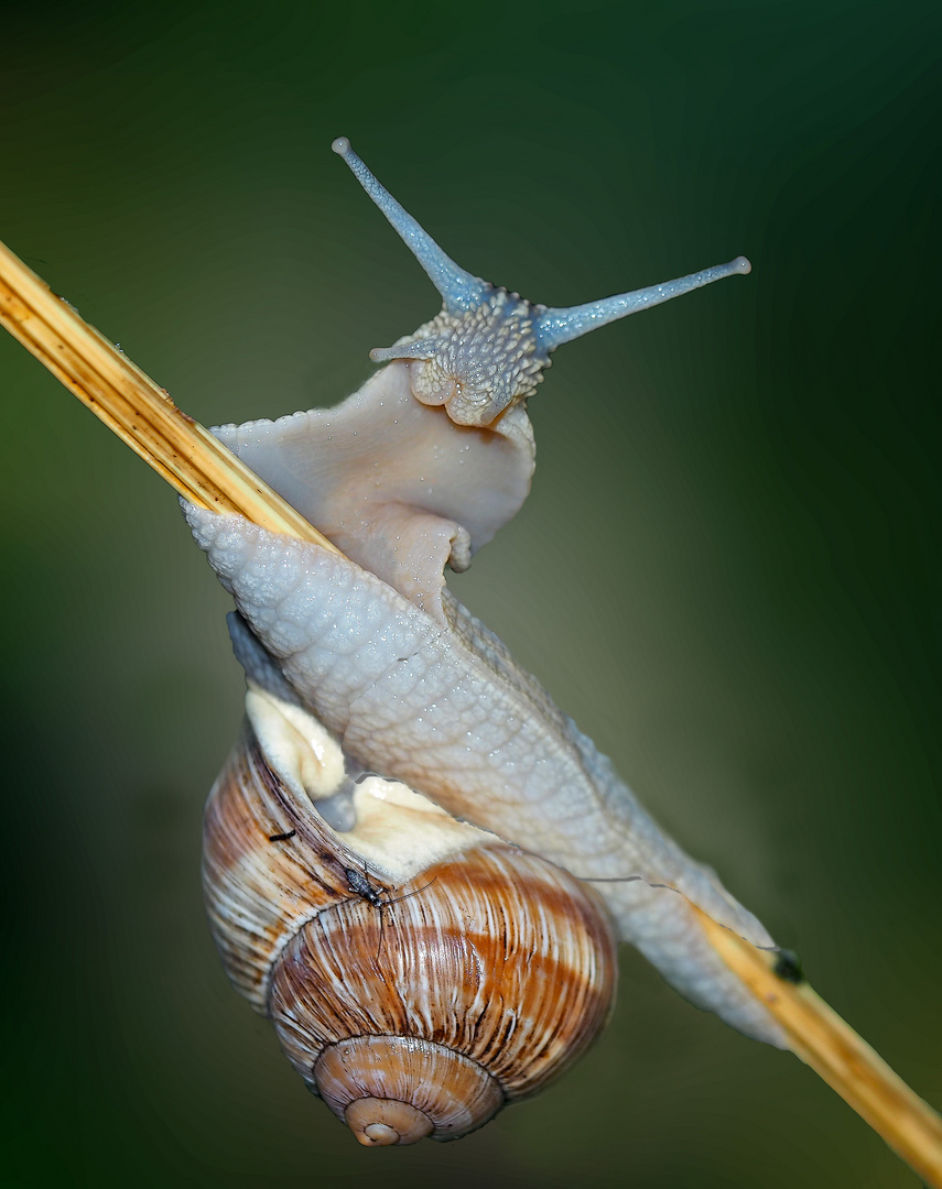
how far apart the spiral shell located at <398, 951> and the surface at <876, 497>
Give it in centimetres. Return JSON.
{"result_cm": 7.8}
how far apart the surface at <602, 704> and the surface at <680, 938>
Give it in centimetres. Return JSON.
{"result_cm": 3.1}
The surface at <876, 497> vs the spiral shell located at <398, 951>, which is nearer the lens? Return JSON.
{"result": "spiral shell located at <398, 951>"}
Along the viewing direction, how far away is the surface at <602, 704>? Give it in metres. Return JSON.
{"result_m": 0.124}
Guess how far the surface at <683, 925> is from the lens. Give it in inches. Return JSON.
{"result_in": 3.9}
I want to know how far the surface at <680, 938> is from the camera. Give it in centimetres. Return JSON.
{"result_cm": 10.0}
